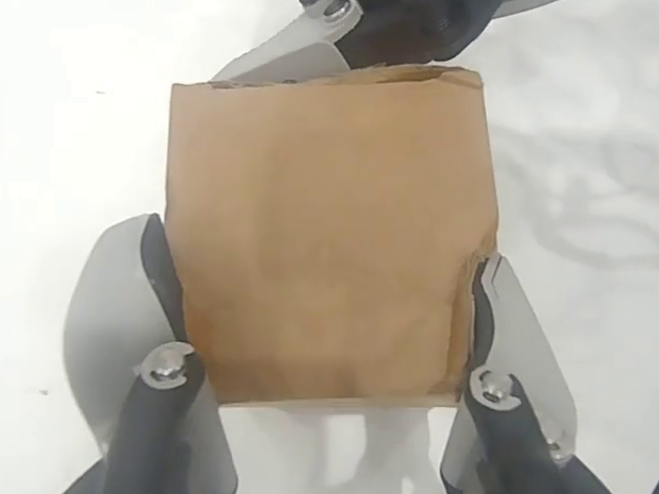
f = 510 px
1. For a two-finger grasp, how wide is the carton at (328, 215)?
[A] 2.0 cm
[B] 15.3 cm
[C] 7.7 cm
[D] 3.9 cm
C
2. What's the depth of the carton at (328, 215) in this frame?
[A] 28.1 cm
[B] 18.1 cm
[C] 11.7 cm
C
